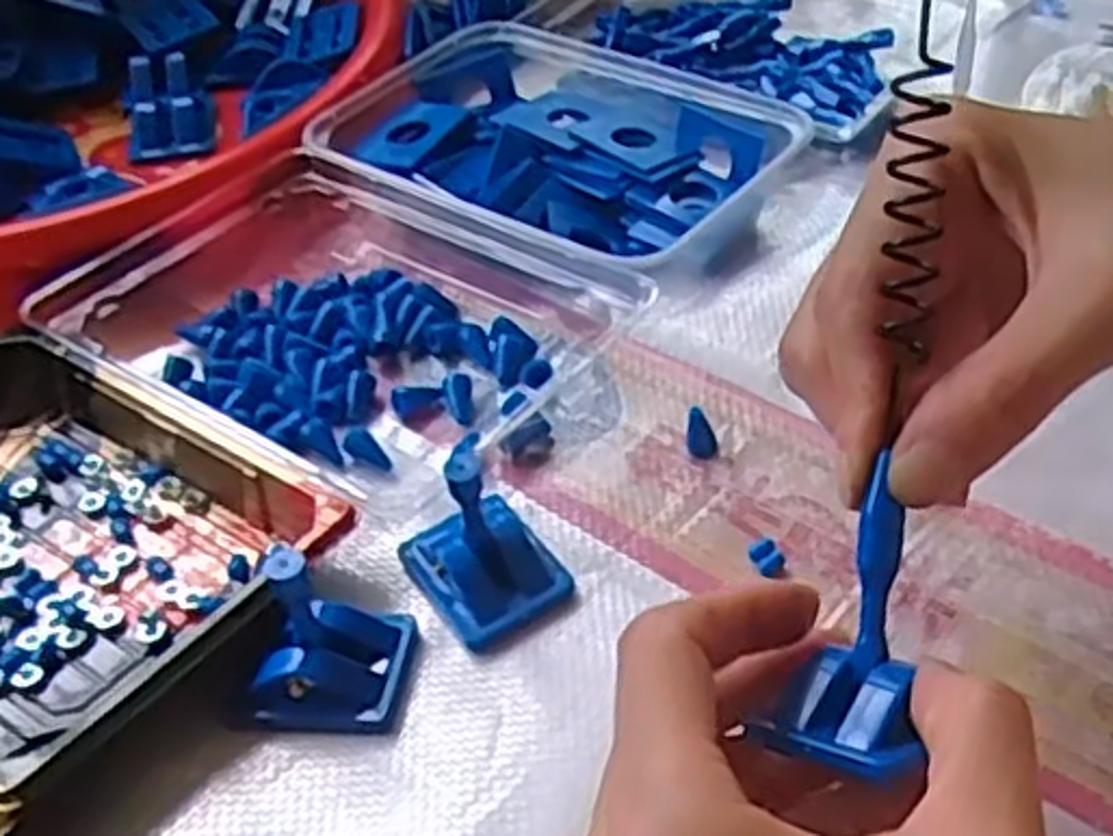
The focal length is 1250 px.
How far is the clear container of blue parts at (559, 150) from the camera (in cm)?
47.4
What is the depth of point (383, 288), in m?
0.395
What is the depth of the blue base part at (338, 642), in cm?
31.7
